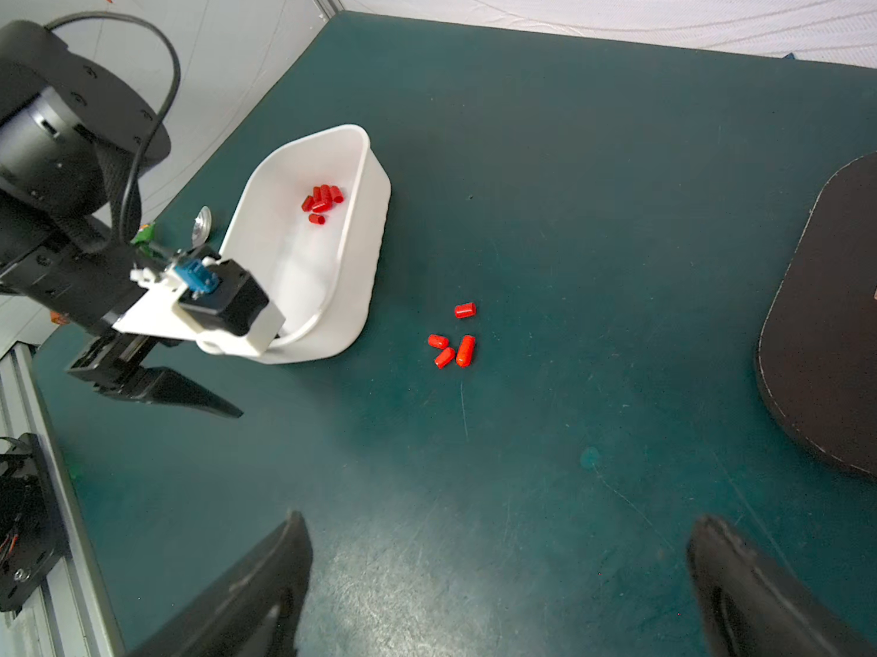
Q1. Work out how far left or right the shallow white plastic tub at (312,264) is from the claw. In inches, please. Roughly is fine. Just the number. Use signs: + is right.
A1. -8

Q2. What is the depth gap between the gripper fingertips and the shallow white plastic tub, along the approach direction only? In inches, please. Roughly is fine. Just the number.
A2. 15

